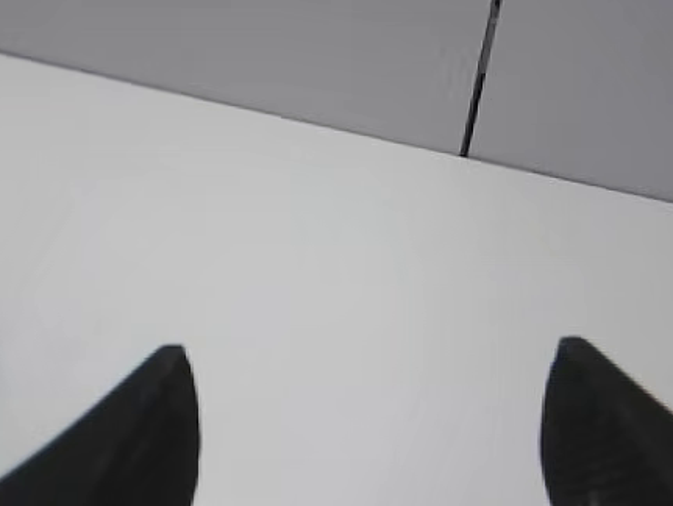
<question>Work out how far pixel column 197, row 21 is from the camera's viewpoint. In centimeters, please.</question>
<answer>Looks like 35.4 centimeters.</answer>
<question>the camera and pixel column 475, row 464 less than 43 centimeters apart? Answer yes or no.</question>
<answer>yes</answer>
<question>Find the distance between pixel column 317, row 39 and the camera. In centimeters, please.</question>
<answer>About 34.0 centimeters from the camera.</answer>
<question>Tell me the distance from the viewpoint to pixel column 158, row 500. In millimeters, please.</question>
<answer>Depth: 102 millimeters.</answer>
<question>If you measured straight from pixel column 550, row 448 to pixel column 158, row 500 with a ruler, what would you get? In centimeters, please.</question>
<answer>Close to 5.8 centimeters.</answer>
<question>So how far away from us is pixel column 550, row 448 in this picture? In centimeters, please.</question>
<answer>Around 11.7 centimeters.</answer>
